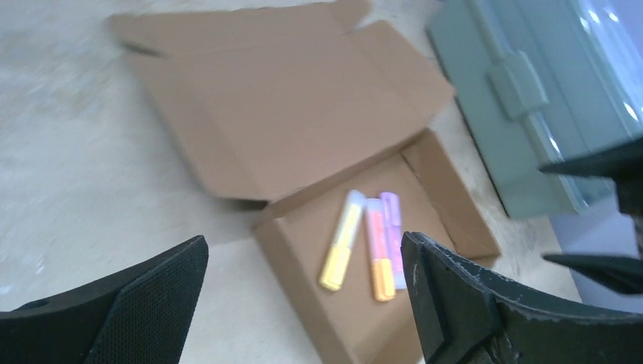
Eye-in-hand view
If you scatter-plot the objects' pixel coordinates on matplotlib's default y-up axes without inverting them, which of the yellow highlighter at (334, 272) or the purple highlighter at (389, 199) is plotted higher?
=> The yellow highlighter
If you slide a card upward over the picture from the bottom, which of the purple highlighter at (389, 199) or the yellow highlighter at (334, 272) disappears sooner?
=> The yellow highlighter
